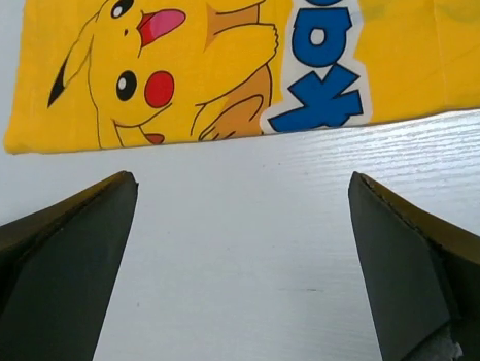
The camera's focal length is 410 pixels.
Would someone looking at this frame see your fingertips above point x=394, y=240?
Yes.
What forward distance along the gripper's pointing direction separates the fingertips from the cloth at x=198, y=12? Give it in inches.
9.6in or so.
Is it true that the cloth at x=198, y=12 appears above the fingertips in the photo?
Yes.
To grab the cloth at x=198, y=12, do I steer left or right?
left
